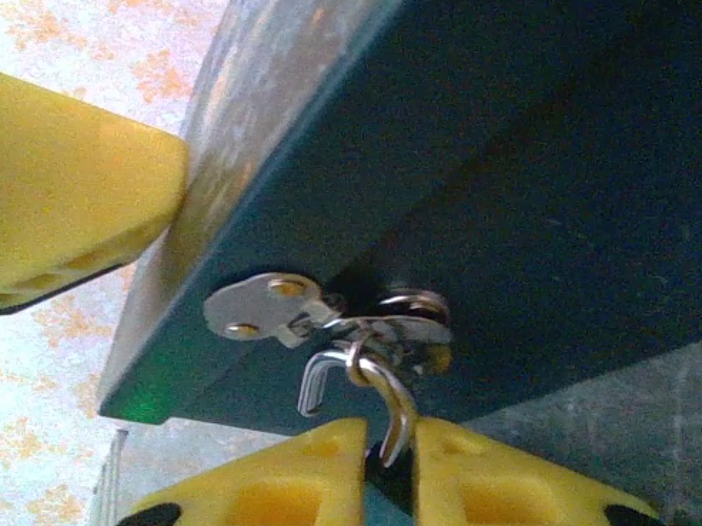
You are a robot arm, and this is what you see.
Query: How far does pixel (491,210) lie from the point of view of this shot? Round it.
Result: Roughly 0.06 m
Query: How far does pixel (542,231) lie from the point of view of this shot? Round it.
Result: Roughly 0.06 m
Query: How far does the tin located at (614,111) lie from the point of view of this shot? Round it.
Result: Roughly 0.05 m
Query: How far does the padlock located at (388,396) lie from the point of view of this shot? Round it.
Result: Roughly 0.09 m
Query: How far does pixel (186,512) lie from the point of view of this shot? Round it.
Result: Roughly 0.07 m
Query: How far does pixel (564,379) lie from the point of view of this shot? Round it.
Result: Roughly 0.10 m
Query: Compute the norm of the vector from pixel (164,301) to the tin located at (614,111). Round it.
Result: Roughly 0.07 m
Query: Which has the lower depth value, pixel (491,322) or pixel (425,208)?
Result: Pixel (425,208)
